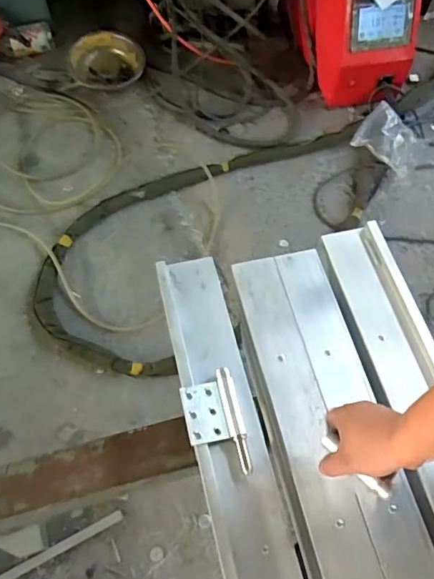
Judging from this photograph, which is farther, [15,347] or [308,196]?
[308,196]

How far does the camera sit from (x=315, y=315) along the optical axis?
74.4 cm

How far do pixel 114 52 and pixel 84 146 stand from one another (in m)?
0.390

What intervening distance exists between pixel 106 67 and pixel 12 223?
2.267 ft

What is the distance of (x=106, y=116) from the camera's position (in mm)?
1702

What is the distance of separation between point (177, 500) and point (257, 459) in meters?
0.576

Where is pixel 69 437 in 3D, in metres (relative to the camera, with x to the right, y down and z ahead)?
(-0.352, 0.355, 1.192)

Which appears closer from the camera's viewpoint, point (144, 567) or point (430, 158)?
point (144, 567)

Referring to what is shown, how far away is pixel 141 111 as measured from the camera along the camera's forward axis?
1.755 m

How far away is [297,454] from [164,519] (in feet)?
1.952

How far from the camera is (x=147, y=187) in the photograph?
1.544 meters

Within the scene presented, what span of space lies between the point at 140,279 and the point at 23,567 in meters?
0.747

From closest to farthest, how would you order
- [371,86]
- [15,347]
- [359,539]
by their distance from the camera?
[359,539]
[15,347]
[371,86]

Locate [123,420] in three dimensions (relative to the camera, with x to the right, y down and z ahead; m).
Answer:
(-0.229, 0.321, 1.220)

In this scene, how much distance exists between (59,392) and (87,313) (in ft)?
0.728

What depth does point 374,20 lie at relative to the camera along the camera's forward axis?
5.434 feet

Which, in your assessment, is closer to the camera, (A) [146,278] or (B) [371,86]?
(A) [146,278]

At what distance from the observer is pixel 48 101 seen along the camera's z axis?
170.4cm

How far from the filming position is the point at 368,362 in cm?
72.2

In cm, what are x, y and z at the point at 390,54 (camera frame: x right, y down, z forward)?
(60.4, -81.5, 176.0)

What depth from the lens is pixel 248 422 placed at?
0.658 metres

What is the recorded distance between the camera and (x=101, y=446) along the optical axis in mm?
758

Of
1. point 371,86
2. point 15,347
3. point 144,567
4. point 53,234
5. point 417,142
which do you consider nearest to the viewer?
point 144,567
